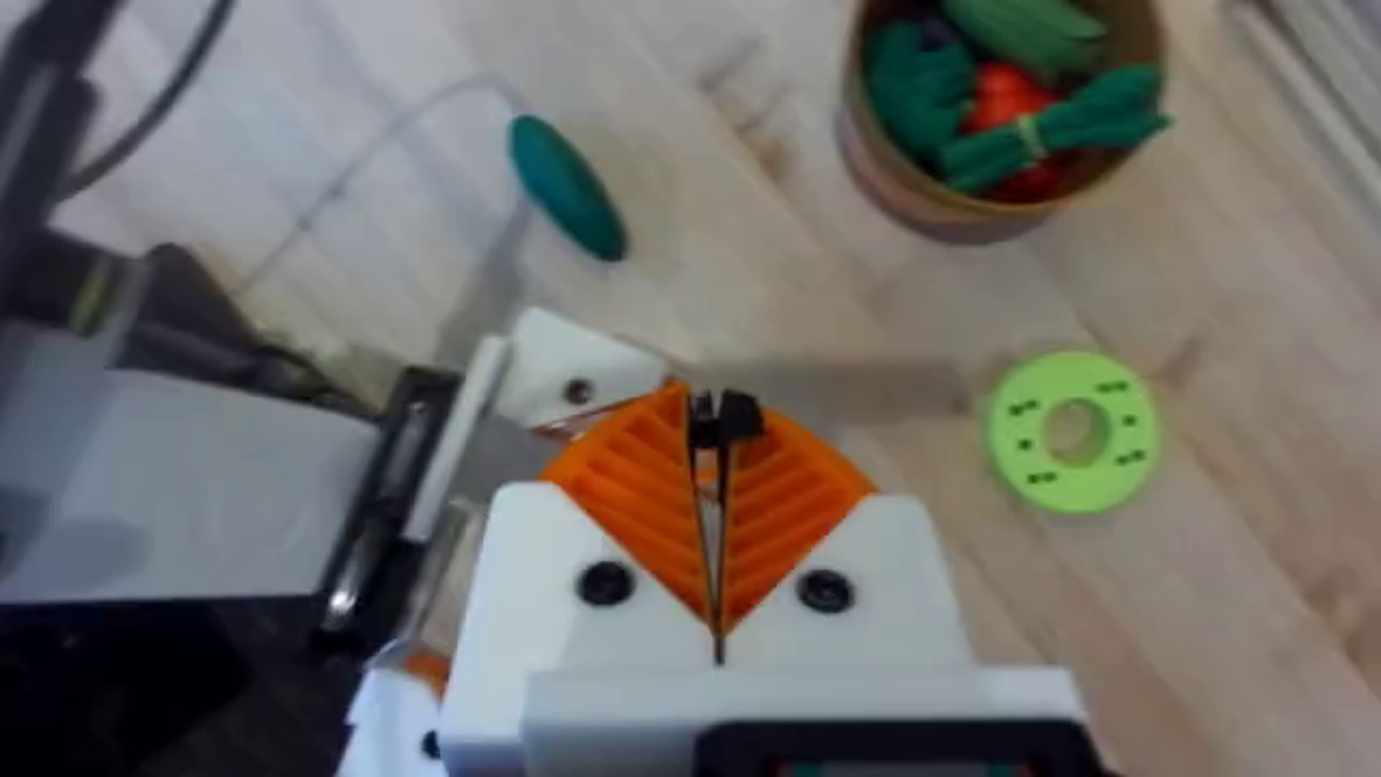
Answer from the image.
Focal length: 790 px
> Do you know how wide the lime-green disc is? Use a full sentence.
The lime-green disc has a width of 90 millimeters.
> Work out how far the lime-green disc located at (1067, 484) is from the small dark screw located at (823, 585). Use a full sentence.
The direct distance between the lime-green disc located at (1067, 484) and the small dark screw located at (823, 585) works out to 332 millimeters.
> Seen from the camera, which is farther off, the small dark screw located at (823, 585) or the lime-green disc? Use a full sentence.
Between the small dark screw located at (823, 585) and the lime-green disc, the greater distance from the camera belongs to the lime-green disc.
